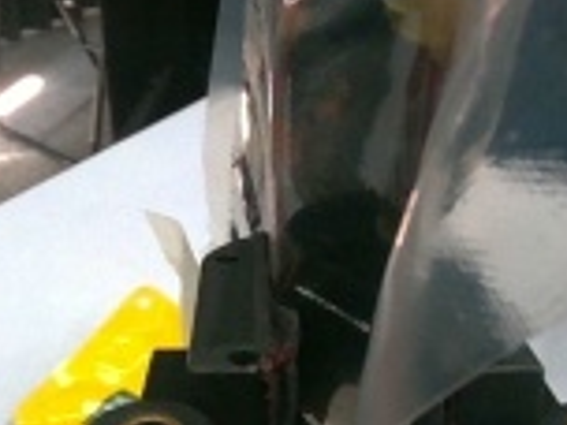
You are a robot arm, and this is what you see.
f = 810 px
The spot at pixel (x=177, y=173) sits 655 millimetres from the camera.
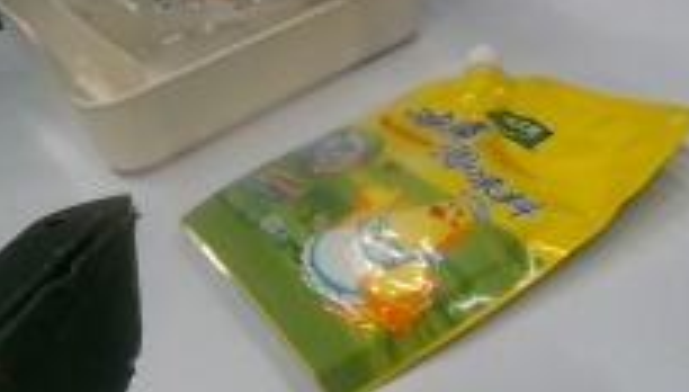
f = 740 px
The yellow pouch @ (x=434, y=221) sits 300 millimetres from the camera.
